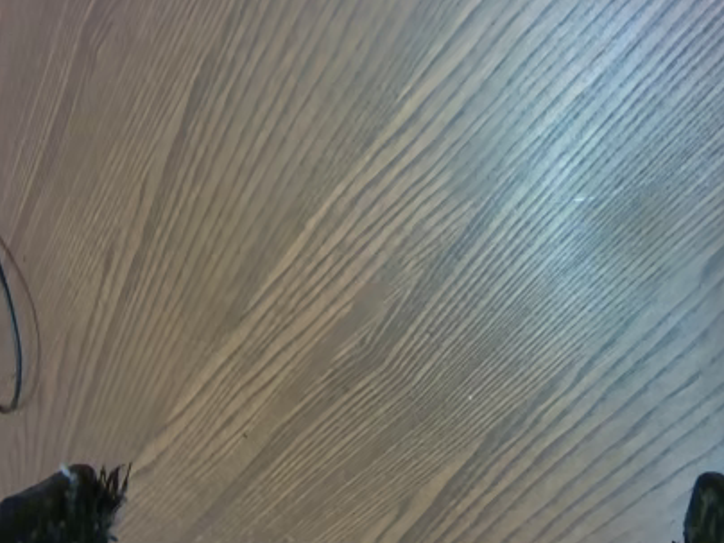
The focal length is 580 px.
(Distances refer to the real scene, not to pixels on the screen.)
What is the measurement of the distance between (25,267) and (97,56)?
0.206 metres

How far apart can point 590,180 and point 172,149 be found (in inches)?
10.72

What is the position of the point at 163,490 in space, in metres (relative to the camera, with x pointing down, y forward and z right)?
(0.182, 0.490, -0.163)

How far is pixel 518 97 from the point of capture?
0.914 feet

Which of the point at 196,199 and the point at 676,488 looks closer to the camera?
the point at 676,488

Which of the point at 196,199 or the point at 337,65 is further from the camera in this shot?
the point at 196,199

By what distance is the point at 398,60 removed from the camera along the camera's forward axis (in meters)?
0.306

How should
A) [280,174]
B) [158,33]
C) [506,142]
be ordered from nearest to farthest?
1. [506,142]
2. [280,174]
3. [158,33]

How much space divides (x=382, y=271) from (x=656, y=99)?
16.6 centimetres

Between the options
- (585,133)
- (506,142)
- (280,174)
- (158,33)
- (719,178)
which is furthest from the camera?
(158,33)

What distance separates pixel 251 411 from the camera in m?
0.417

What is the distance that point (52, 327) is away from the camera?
0.520 m

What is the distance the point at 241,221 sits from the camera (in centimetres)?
38.5

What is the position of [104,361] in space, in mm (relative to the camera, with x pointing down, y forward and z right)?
(74, 492, -210)

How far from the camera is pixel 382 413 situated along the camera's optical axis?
0.359 meters

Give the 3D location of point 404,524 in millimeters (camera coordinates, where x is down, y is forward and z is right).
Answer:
(163, 369, 27)

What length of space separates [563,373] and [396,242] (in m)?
0.115

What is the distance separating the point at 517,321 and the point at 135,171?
0.946 feet

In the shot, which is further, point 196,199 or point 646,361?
point 196,199

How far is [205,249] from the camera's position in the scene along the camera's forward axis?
40.6 centimetres

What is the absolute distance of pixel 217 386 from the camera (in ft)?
1.408

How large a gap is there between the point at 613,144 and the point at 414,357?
159mm

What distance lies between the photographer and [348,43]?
320 mm
